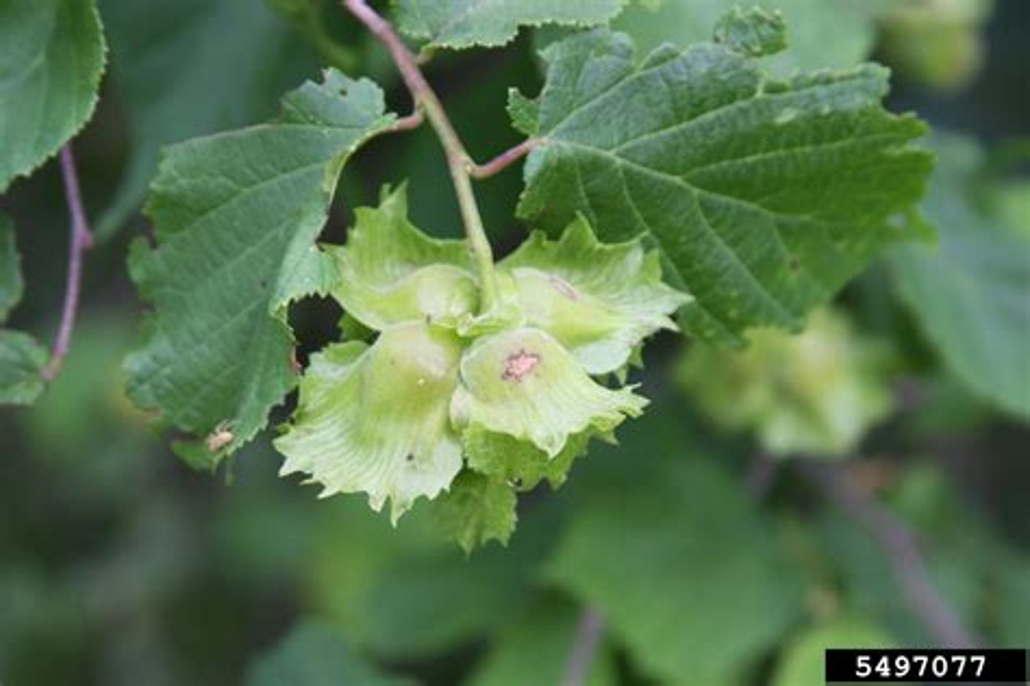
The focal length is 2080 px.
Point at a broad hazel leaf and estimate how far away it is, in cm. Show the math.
Location: (722, 170)
Endpoints: (522, 118), (909, 218)
Apparent size = sqrt((909 - 522)^2 + (218 - 118)^2) = 400 px
Actual size ≈ 5.6 cm
Distance = focal length * actual size / apparent size = 2080 * 5.6 / 400 = 29.1 cm
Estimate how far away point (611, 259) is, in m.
0.280
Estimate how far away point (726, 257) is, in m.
0.297
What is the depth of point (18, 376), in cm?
30.8
